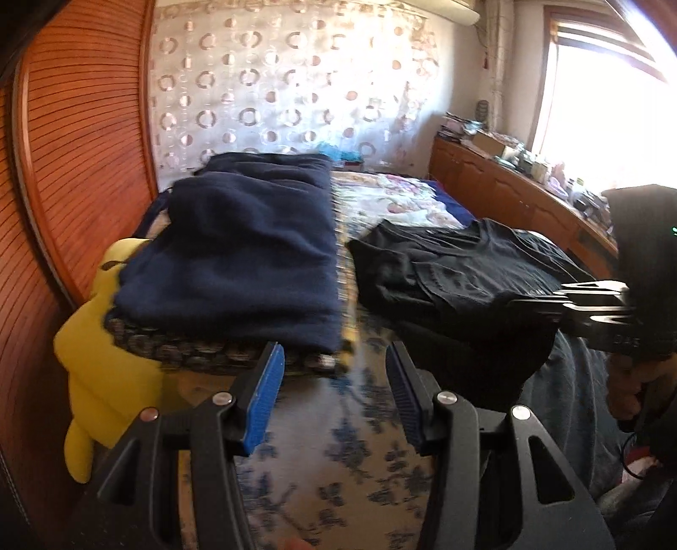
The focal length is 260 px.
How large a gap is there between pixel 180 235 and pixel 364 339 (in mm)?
178

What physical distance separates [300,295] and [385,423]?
0.374 ft

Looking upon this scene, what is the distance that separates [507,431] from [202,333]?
0.149 meters

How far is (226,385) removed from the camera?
0.166 m

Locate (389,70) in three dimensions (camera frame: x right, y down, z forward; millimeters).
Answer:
(402, -1618, 1475)

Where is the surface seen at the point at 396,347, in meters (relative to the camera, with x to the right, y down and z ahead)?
(0.025, 0.028, 0.105)

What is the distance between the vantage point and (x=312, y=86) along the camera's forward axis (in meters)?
1.496

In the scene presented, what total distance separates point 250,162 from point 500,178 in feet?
5.666

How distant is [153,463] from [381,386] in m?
0.176

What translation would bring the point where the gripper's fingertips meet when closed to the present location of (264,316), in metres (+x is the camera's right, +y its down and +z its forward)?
(-0.039, -0.016, 0.006)

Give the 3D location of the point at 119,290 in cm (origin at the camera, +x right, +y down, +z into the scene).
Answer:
(-14.5, 0.6, 12.9)

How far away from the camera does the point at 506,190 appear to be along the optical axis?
1.368m

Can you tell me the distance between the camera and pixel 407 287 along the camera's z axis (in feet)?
0.811

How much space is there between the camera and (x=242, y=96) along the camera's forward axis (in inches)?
55.55

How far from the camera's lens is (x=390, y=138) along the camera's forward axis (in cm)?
187.4

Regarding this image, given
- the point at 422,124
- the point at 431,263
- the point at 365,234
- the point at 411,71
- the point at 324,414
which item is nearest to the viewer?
the point at 324,414

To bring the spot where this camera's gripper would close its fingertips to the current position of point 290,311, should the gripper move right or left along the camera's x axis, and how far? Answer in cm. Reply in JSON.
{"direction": "left", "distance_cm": 2.5}

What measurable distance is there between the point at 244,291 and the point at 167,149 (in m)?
2.076

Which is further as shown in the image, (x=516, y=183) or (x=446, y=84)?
(x=446, y=84)

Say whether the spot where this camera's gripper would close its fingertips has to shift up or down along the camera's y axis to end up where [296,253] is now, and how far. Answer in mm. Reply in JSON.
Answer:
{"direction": "up", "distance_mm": 54}

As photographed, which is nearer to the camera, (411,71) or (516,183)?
(516,183)

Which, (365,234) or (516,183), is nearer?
(365,234)

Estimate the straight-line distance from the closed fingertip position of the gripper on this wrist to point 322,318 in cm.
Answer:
2.2

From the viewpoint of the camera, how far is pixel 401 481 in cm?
13.4

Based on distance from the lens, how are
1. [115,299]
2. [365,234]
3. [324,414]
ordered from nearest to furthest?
[115,299], [324,414], [365,234]

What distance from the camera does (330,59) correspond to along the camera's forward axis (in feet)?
4.503

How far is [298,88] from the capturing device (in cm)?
148.0
